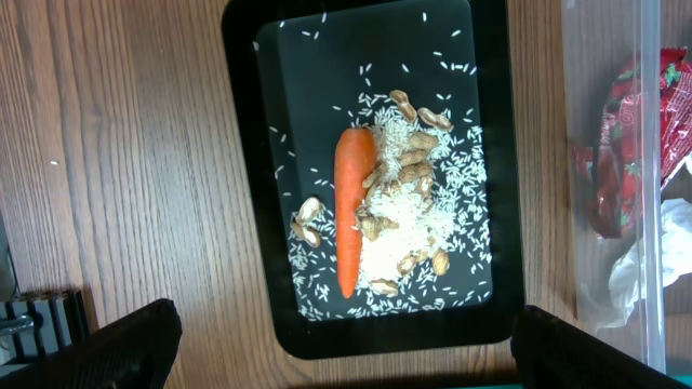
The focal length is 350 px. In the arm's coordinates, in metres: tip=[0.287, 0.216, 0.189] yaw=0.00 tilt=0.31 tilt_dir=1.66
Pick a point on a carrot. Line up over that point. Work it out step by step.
Carrot: at (350, 211)
Where the gripper would land: (352, 208)
Offset right in the image ≈ -0.002 m
Offset up in the image ≈ -0.002 m
Image right, in the arm's axes = (cos(yaw), sin(yaw)) = (cos(0.00), sin(0.00)) = (1.000, 0.000)
Image up, in the arm's axes = (-sin(yaw), cos(yaw)) = (0.000, 1.000)
Move = offset right × image right + offset up × image up = -0.002 × (1.000, 0.000) + (-0.002) × (0.000, 1.000) = (-0.002, -0.002) m
Goal = tip + move = (0.287, 0.216) + (-0.002, -0.002) = (0.285, 0.214) m
Length of the move = √((-0.002)² + (-0.002)²) = 0.003 m
Already lined up (within 0.02 m)? 0.003 < 0.02, so yes
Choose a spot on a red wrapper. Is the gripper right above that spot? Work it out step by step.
Red wrapper: at (627, 147)
Where the gripper would land: (352, 208)
Offset right in the image ≈ 0.179 m
Offset up in the image ≈ 0.048 m
Image right, in the arm's axes = (cos(yaw), sin(yaw)) = (cos(0.00), sin(0.00)) = (1.000, 0.000)
Image up, in the arm's axes = (-sin(yaw), cos(yaw)) = (0.000, 1.000)
Move = offset right × image right + offset up × image up = 0.179 × (1.000, 0.000) + 0.048 × (0.000, 1.000) = (0.179, 0.048) m
Goal = tip + move = (0.287, 0.216) + (0.179, 0.048) = (0.466, 0.264) m
Length of the move = √(0.179² + 0.048²) = 0.185 m
Lined up (within 0.02 m)? 0.185 ≥ 0.02, so no
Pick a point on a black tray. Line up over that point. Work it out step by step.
Black tray: at (260, 162)
Where the gripper would land: (352, 208)
Offset right in the image ≈ -0.075 m
Offset up in the image ≈ 0.032 m
Image right, in the arm's axes = (cos(yaw), sin(yaw)) = (cos(0.00), sin(0.00)) = (1.000, 0.000)
Image up, in the arm's axes = (-sin(yaw), cos(yaw)) = (0.000, 1.000)
Move = offset right × image right + offset up × image up = -0.075 × (1.000, 0.000) + 0.032 × (0.000, 1.000) = (-0.075, 0.032) m
Goal = tip + move = (0.287, 0.216) + (-0.075, 0.032) = (0.212, 0.248) m
Length of the move = √((-0.075)² + 0.032²) = 0.082 m
Already lined up (within 0.02 m)? 0.082 ≥ 0.02, so no
